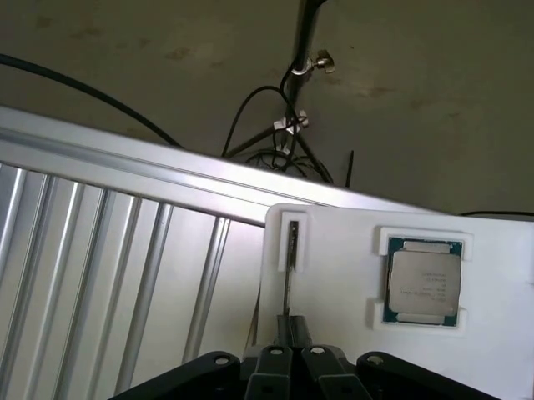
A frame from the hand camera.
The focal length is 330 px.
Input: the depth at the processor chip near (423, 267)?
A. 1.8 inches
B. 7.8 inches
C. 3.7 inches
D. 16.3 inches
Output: B
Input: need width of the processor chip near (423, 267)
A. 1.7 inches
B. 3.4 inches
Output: A
